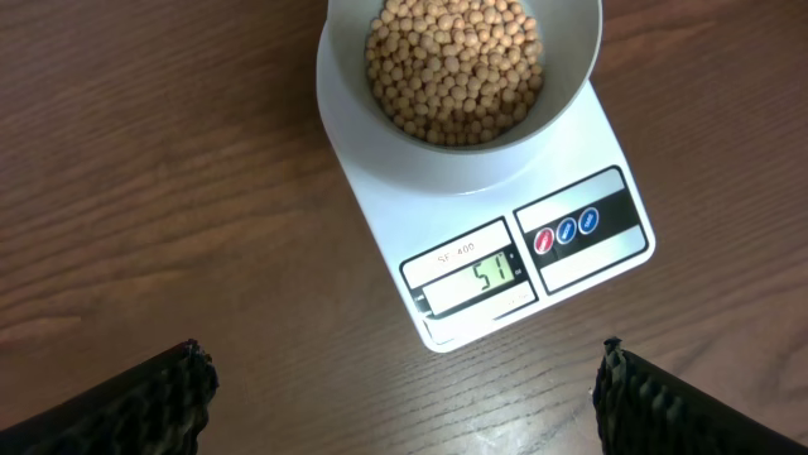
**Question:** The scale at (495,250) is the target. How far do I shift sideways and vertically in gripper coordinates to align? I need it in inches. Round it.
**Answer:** right: 2, down: 2

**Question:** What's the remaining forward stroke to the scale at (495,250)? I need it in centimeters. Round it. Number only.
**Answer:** 14

